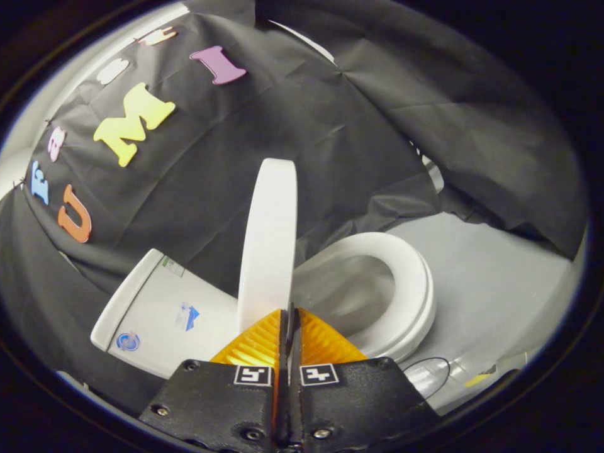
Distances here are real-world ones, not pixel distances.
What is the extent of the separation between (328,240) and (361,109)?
0.787 metres

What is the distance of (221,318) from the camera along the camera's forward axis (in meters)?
0.452

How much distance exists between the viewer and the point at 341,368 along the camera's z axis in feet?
0.210

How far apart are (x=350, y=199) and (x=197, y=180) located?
29.02 inches

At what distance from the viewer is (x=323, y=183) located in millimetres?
944

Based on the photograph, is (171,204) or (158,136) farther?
(171,204)

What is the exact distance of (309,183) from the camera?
0.937m

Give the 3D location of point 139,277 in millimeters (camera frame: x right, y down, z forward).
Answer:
(-364, 133, 333)

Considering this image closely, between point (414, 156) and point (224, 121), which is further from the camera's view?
point (414, 156)

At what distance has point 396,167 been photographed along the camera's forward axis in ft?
2.980

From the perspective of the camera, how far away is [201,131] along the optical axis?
69.2 cm

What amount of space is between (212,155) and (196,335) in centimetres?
77.6

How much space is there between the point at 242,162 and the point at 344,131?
1.599 ft

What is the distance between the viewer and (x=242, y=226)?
0.977 m

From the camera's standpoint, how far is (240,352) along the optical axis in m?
0.081

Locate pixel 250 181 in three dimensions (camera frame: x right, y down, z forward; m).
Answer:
(-0.232, -0.234, 0.875)

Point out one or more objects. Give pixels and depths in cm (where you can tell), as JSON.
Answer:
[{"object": "wall cloth", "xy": [322, 139], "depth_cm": 83.6}, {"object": "toilet lid", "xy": [268, 242]}, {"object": "floor", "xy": [486, 283]}]

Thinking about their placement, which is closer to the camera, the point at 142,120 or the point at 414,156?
the point at 142,120
